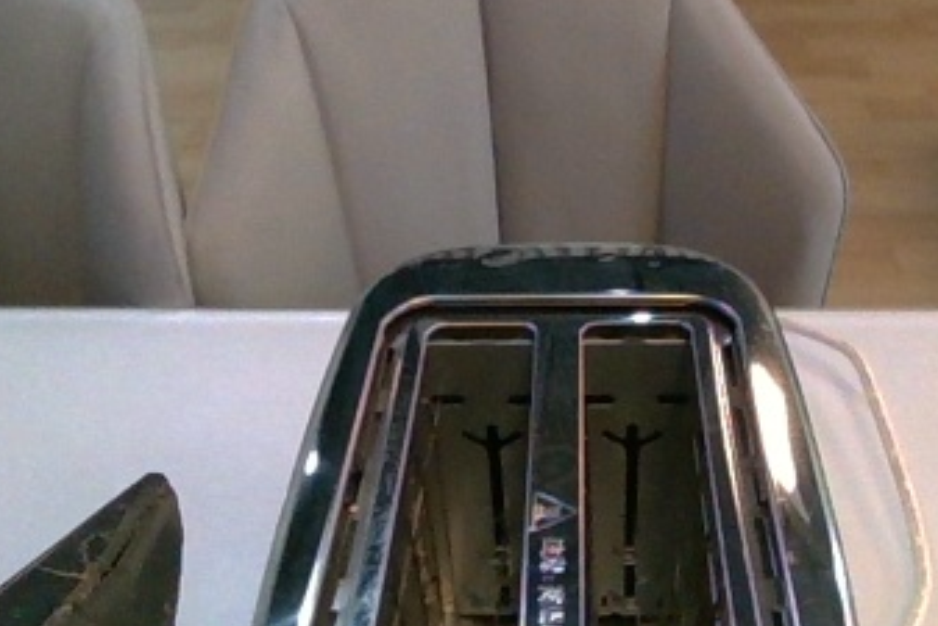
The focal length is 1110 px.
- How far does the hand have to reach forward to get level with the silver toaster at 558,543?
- ~140 mm
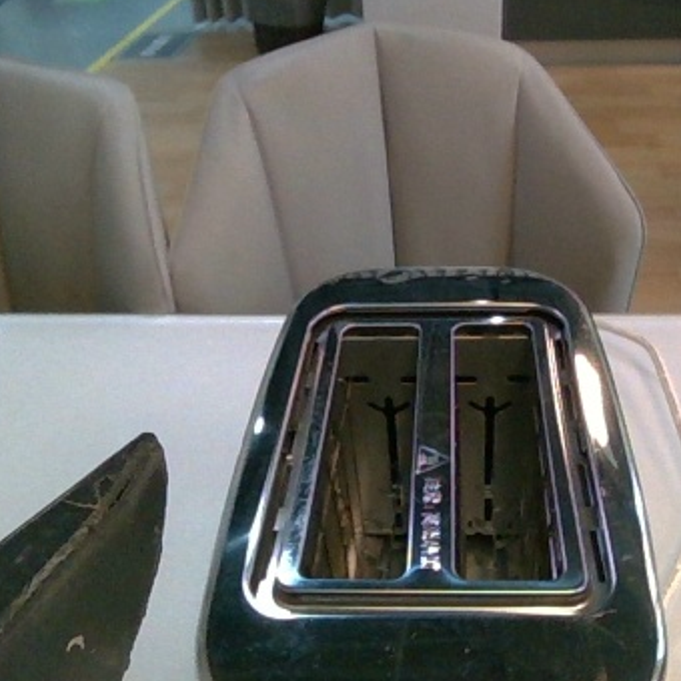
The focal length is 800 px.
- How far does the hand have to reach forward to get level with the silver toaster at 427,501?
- ~132 mm
